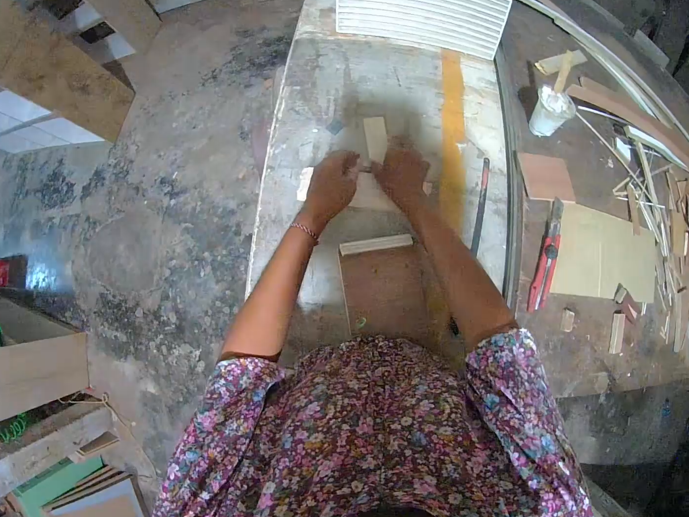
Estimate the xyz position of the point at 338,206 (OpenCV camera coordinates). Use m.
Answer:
(-0.008, -0.065, 0.373)

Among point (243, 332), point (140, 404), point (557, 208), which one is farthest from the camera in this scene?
point (140, 404)

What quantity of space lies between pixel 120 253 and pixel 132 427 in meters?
1.097

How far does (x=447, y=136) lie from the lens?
0.498 metres

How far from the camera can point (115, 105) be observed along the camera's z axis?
1.405 metres

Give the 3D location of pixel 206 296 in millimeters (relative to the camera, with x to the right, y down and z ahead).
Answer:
(-661, 174, 1336)

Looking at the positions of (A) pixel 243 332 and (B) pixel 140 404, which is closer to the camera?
(A) pixel 243 332

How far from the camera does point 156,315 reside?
4.387 ft

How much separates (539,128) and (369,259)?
0.394 meters

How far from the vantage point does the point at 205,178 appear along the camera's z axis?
1.364 m

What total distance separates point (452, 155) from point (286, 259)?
1.173 ft

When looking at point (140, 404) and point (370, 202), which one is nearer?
point (370, 202)

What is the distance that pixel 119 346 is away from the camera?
4.379 ft

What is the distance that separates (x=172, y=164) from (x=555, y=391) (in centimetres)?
176.8

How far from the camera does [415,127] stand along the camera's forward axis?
0.500 meters

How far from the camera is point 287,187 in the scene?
49.3cm

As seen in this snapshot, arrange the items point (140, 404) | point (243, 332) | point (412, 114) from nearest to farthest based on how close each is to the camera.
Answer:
point (243, 332) < point (412, 114) < point (140, 404)

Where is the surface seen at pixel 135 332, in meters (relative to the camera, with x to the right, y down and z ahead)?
(-1.142, 0.385, 1.327)

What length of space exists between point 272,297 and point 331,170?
170mm

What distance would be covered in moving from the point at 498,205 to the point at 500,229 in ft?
0.142

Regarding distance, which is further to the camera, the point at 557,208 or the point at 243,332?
the point at 557,208

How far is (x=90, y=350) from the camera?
1.365m

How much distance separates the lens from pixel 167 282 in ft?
4.361
